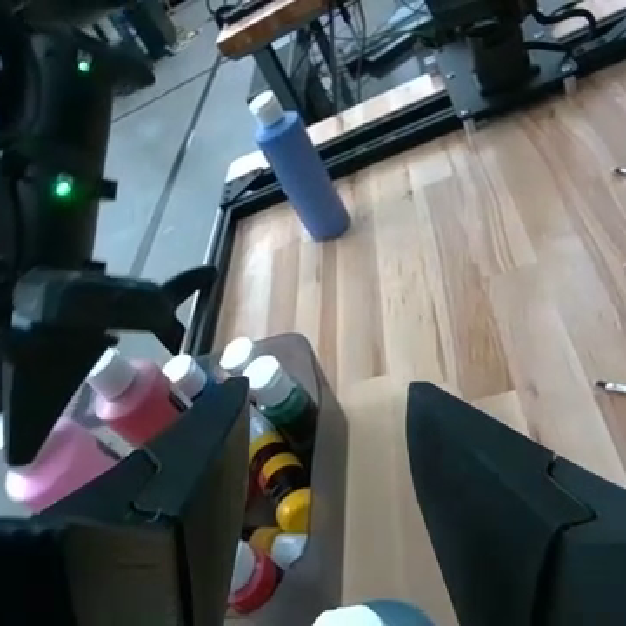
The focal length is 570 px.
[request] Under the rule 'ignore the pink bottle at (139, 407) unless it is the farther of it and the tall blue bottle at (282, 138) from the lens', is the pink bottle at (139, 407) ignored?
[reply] yes
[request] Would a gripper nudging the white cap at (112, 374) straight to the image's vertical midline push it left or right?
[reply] right
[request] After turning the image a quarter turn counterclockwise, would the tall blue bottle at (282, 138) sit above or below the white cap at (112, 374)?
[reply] above
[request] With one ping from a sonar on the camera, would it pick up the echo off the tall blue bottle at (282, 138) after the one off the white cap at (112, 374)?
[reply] yes
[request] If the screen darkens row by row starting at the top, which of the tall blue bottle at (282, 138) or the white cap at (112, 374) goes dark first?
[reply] the tall blue bottle
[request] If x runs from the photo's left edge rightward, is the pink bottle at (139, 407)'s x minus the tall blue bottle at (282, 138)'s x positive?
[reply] no
